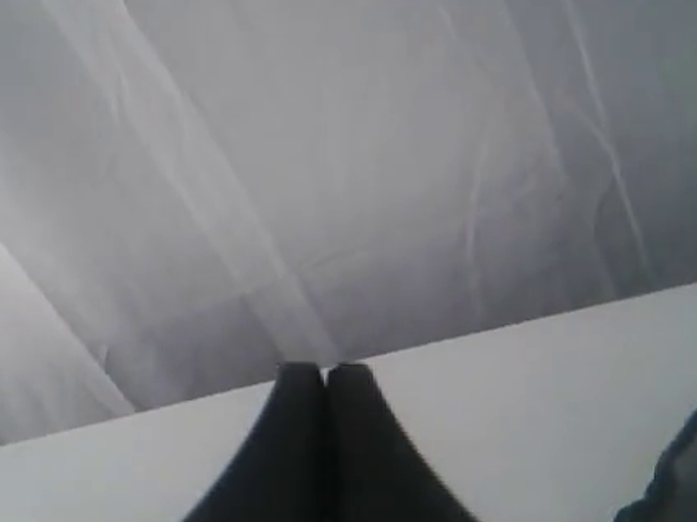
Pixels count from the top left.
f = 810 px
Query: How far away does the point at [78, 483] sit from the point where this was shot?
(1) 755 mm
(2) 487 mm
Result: 1
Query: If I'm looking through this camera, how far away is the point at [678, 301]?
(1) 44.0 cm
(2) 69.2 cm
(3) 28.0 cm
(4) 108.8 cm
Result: 2
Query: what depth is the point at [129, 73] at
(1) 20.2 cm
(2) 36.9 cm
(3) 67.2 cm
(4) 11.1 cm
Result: 3
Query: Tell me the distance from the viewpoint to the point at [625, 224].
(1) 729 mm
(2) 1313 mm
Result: 1
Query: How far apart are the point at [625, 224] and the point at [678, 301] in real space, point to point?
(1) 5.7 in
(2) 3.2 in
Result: 2
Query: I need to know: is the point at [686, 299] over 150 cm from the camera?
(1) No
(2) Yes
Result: 1
